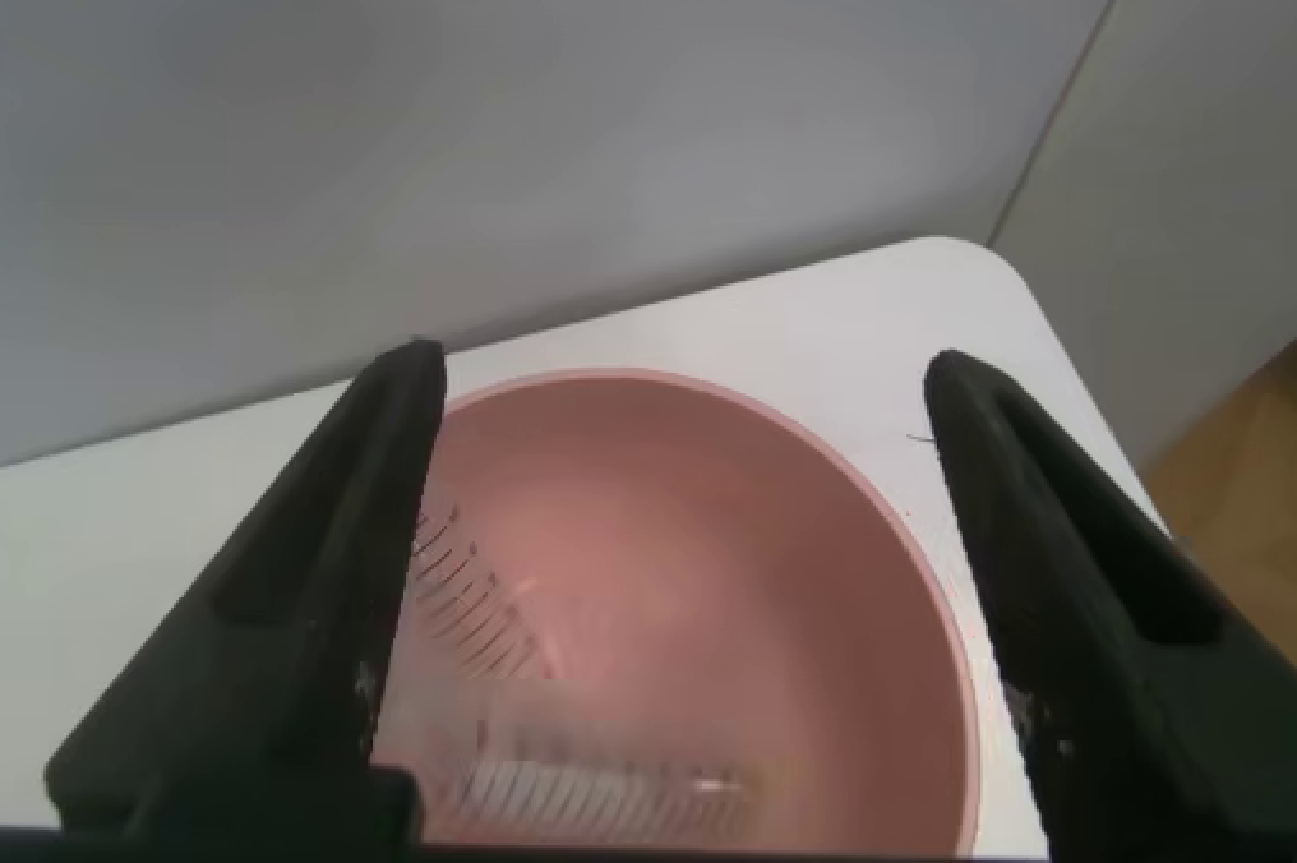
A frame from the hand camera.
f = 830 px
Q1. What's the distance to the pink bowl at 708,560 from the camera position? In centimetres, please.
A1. 22.3

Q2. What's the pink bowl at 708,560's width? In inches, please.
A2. 5.1

